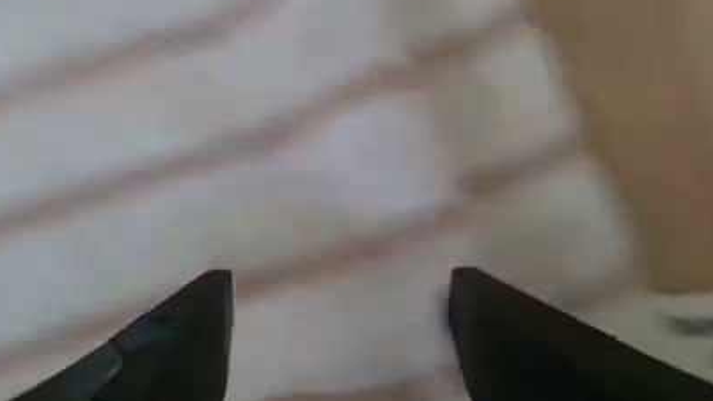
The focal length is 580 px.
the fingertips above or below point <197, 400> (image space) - Above.
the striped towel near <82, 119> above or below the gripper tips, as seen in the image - Above.
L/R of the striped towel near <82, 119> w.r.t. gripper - Left.
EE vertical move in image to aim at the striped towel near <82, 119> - Up.
